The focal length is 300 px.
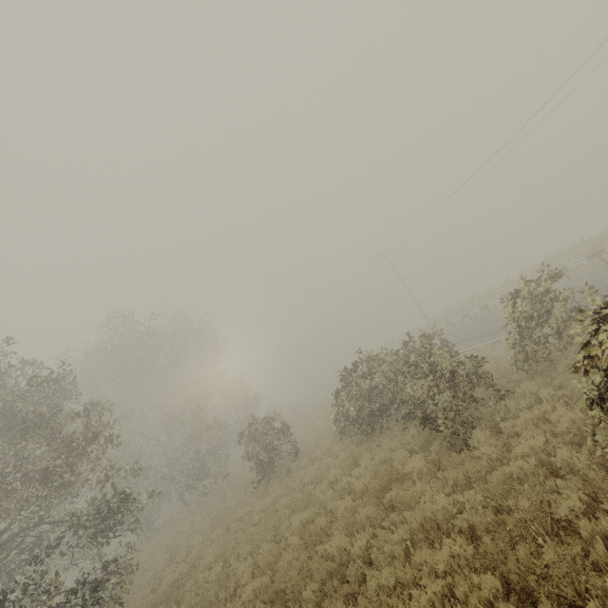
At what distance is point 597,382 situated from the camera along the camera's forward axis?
167 inches

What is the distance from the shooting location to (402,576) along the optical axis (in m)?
5.42

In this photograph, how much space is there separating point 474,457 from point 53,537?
86.9 ft

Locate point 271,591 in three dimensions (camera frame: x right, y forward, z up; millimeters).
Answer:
(-769, 7129, -6739)

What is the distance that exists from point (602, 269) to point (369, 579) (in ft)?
63.7

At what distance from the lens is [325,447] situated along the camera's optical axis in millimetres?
15992

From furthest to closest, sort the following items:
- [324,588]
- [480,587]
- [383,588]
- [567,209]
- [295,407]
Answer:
[567,209] > [295,407] > [324,588] > [383,588] > [480,587]

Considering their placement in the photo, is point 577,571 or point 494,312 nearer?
point 577,571

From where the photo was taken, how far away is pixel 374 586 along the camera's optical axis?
18.1 ft

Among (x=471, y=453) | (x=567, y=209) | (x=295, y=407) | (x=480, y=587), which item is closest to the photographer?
(x=480, y=587)

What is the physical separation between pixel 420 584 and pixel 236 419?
29.5m

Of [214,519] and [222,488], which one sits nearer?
[214,519]

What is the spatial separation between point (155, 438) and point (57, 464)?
1846 centimetres

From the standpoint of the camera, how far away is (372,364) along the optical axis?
13352 millimetres

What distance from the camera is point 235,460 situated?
111 feet

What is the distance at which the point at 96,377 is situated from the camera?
79.0ft

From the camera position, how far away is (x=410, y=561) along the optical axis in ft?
18.5

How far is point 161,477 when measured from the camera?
76.5ft

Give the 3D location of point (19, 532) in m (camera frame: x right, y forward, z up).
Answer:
(-8.77, 9.38, -7.05)

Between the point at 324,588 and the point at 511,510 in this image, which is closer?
the point at 511,510
